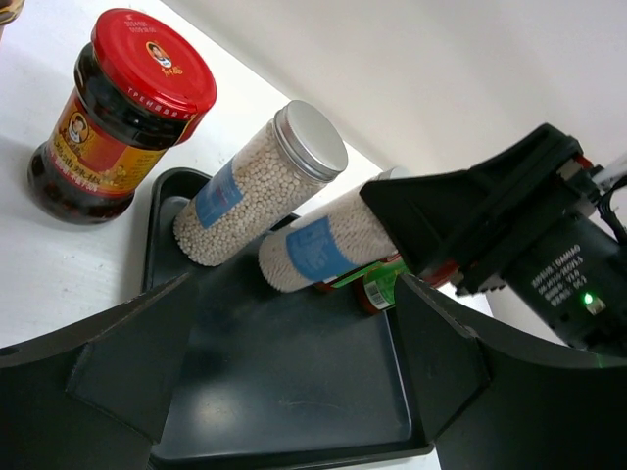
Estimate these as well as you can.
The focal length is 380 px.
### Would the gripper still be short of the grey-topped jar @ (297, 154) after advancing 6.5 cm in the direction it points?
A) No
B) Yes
B)

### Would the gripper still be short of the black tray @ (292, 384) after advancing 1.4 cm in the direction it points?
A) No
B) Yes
B)

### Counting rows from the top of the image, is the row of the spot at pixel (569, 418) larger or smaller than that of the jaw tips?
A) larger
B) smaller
A)

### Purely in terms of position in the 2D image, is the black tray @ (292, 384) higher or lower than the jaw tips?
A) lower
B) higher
A)

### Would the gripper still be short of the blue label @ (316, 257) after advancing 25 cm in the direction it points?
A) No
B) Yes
A)

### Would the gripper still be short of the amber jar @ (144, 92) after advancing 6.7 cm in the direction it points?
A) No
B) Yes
B)

